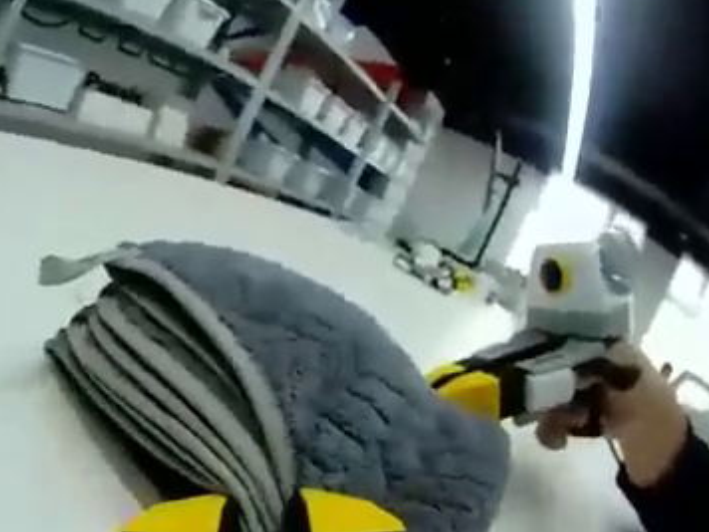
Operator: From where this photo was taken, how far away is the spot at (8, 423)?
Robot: 113 mm.
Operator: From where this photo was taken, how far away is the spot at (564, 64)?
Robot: 3535 mm.
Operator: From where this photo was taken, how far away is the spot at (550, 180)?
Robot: 5808 mm.
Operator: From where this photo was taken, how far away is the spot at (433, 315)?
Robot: 783 mm.
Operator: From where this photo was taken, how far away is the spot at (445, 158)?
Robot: 6131 mm.
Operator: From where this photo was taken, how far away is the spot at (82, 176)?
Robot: 512 mm.
